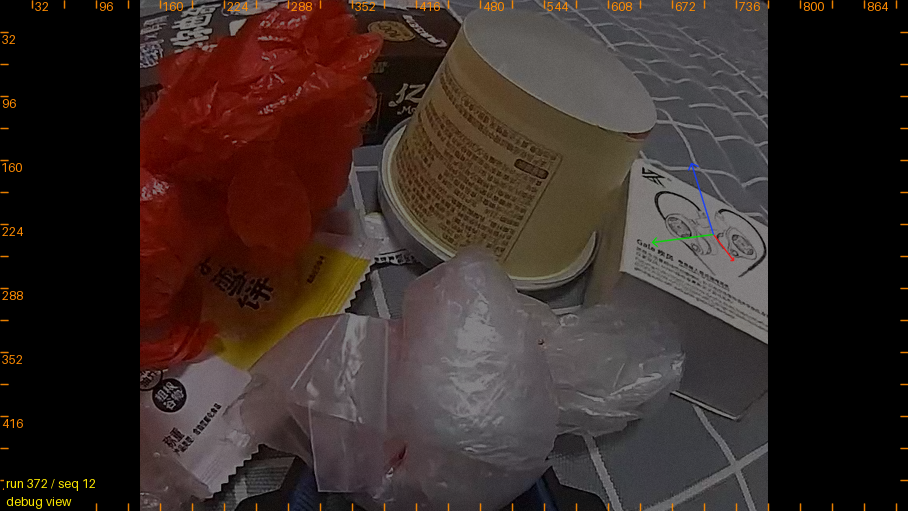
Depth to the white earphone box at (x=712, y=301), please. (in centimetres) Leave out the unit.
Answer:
13.1
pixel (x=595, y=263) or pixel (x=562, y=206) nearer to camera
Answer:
pixel (x=562, y=206)
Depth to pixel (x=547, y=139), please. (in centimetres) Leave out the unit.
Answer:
12.5
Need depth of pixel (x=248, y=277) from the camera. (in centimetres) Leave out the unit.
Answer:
13.9
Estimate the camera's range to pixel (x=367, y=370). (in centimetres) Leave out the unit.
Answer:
8.9
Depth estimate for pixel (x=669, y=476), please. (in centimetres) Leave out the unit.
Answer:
12.7
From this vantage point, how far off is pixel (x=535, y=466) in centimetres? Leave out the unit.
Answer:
8.5
